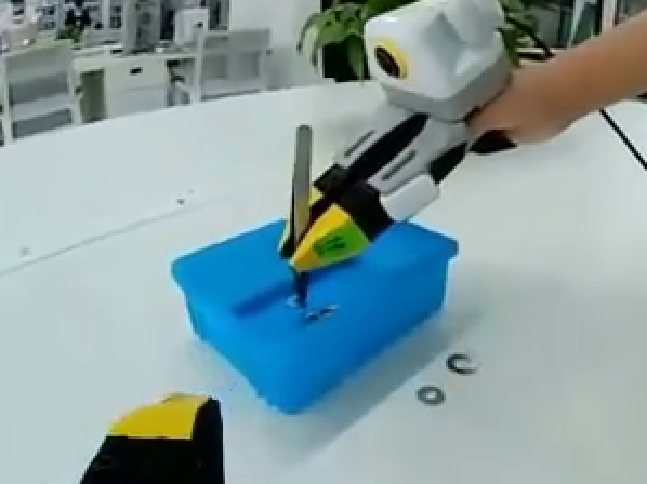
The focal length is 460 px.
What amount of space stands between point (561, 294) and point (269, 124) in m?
0.680

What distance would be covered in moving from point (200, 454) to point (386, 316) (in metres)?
0.202

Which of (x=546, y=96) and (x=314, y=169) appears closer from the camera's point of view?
(x=546, y=96)

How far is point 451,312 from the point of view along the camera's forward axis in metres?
0.324

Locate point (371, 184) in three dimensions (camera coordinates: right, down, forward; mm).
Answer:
(28, -34, 267)

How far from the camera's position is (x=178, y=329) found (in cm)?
31.5

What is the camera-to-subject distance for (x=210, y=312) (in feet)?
0.828

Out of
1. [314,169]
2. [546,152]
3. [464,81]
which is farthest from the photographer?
[546,152]

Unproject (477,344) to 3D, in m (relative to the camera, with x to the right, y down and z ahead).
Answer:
(0.100, 0.070, 0.289)

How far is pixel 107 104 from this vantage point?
2.366 metres

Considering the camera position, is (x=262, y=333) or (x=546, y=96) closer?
(x=546, y=96)

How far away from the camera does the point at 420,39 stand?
0.230m

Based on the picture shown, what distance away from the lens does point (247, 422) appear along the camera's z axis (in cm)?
24.1

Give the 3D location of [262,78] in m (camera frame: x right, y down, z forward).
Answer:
(-0.433, -1.022, 2.815)

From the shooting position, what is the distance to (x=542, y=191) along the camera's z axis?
0.536 meters

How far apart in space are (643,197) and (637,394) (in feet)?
1.348

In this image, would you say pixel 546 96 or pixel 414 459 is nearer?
pixel 414 459

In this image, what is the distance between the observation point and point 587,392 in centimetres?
23.4

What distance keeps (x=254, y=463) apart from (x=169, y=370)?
9.3cm

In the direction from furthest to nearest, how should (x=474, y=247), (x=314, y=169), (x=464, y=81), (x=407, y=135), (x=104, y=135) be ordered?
(x=104, y=135) → (x=314, y=169) → (x=474, y=247) → (x=407, y=135) → (x=464, y=81)

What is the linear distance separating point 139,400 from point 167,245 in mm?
200

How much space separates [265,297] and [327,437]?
0.451 ft

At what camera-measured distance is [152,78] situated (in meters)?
2.480
